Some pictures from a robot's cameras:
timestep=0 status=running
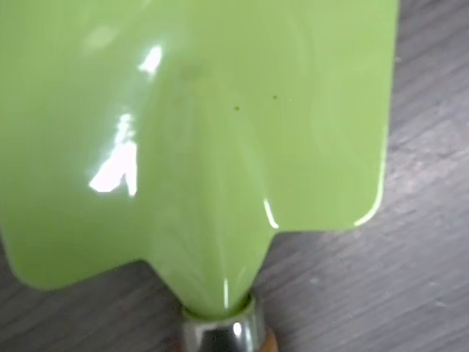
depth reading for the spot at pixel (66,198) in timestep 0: 2.8 in
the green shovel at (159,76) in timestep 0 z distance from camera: 2.6 in
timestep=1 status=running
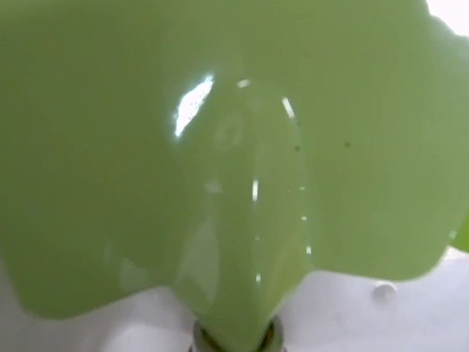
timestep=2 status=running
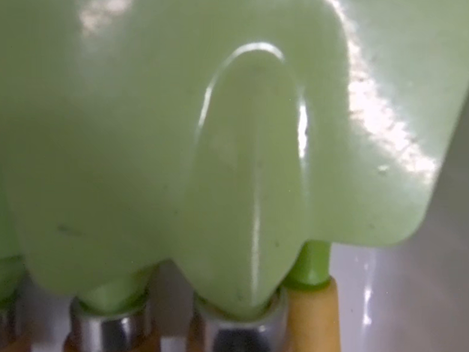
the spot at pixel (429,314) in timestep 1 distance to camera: 4.0 in
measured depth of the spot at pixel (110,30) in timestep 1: 2.1 in
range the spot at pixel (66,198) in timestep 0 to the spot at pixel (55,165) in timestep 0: 0.2 in
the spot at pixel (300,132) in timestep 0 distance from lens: 2.8 in
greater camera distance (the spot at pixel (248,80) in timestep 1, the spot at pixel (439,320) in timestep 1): the spot at pixel (439,320) in timestep 1
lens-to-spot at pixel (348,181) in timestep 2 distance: 2.5 in
